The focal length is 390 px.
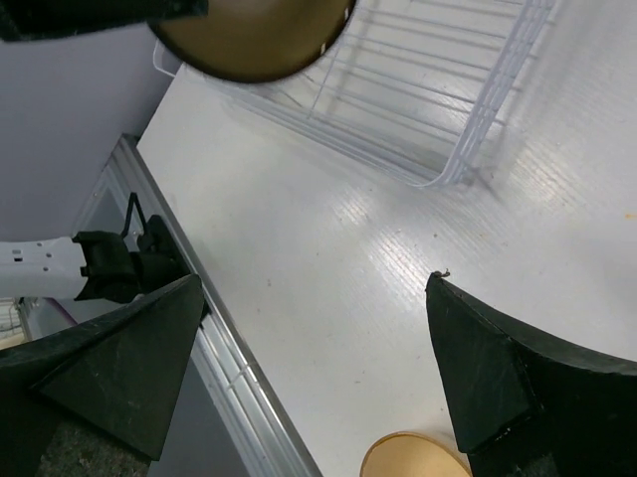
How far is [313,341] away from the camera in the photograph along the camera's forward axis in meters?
0.46

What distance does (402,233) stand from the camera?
404 mm

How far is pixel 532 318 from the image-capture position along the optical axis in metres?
0.33

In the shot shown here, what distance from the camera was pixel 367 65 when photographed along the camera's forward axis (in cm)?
43.7

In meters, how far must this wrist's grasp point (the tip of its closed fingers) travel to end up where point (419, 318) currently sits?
0.27

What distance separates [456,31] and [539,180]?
0.559 feet

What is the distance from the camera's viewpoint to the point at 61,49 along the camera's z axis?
0.56 metres

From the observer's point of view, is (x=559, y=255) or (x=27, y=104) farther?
(x=27, y=104)

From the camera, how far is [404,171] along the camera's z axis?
406 millimetres

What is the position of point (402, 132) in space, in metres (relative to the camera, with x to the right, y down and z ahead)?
(0.080, -0.109, 0.410)

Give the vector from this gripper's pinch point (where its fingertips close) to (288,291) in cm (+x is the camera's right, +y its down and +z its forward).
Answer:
(-4.1, 4.9, 33.5)

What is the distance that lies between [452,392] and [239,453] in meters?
0.49

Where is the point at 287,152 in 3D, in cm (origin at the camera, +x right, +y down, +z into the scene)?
(-4.9, -10.7, 49.6)

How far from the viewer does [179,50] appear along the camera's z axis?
0.643 ft

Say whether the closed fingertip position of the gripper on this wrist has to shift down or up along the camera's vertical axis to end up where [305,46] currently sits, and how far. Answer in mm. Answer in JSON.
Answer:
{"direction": "up", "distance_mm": 122}

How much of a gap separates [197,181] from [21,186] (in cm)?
34.8

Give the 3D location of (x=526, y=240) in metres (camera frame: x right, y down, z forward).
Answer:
(0.173, 0.004, 0.338)

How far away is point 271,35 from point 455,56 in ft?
0.79

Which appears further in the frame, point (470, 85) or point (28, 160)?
point (28, 160)

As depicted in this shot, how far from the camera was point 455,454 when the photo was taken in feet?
1.00

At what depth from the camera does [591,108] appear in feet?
1.04

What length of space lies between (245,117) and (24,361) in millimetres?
513

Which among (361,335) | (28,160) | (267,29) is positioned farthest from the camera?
(28,160)

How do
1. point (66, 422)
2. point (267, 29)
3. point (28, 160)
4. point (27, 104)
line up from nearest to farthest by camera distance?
point (66, 422), point (267, 29), point (27, 104), point (28, 160)

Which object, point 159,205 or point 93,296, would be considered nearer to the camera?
point 93,296

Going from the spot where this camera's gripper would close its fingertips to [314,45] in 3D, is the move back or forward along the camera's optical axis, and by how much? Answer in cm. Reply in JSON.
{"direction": "forward", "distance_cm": 6.3}

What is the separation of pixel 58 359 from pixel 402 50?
1.402 feet
